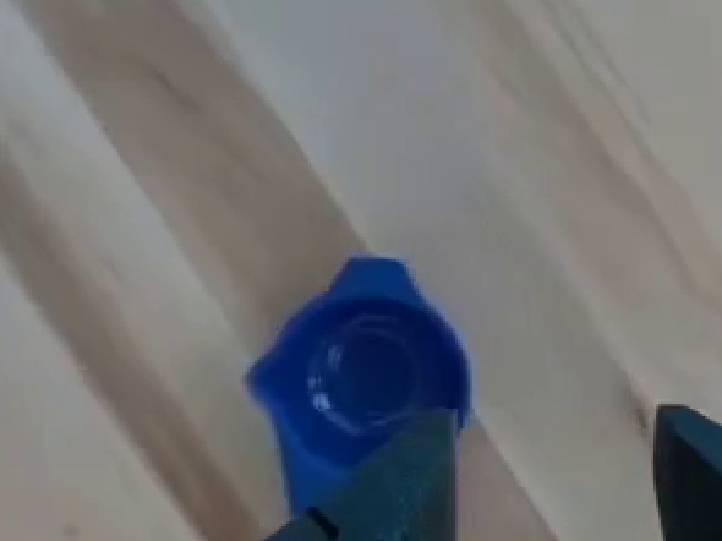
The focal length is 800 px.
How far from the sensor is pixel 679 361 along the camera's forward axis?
22.2cm

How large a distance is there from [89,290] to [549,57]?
148 millimetres

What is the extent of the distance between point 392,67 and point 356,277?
0.207ft

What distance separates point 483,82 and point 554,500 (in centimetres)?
12.4

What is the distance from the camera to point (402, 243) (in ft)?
0.756

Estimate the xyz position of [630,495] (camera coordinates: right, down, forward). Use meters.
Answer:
(0.080, 0.067, 0.226)

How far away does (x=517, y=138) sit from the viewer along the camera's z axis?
22.5 cm

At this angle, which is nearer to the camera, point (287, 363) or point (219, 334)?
point (287, 363)

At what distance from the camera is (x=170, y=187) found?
238 millimetres

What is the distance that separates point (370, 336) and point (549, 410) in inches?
2.25

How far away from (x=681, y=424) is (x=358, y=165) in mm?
153

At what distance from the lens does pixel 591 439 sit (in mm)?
226

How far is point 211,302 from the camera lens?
9.37 inches

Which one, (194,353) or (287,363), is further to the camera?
(194,353)

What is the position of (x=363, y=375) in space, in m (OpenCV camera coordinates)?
(0.001, 0.030, 0.226)

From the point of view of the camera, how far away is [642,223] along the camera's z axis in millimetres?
221

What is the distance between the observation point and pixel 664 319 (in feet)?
0.728

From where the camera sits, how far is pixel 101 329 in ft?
0.795

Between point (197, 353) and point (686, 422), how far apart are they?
170mm

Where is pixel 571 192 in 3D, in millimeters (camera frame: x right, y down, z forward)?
(61, -23, 224)
